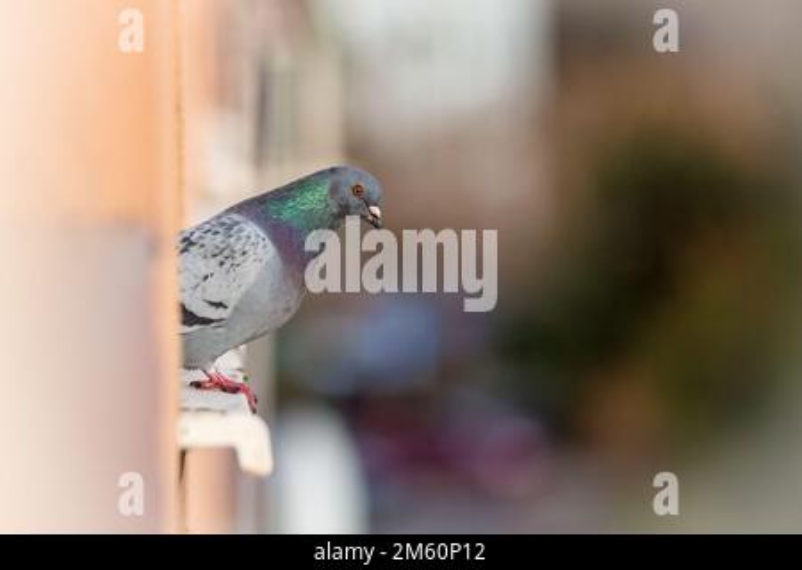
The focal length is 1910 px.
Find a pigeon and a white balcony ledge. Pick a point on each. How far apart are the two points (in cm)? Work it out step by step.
Pigeon: pixel (259, 264), depth ≈ 153.6 cm
White balcony ledge: pixel (225, 421), depth ≈ 146.0 cm
Gap in the image plane ≈ 12.2 cm
Depth gap = 153.6 - 146.0 = 7.6 cm
Distance = √(gap in the image plane² + depth gap²) = √(12.2² + 7.6²) = 14.4 cm
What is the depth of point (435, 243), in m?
1.715
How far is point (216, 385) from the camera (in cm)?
154.5
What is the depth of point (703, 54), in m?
1.988
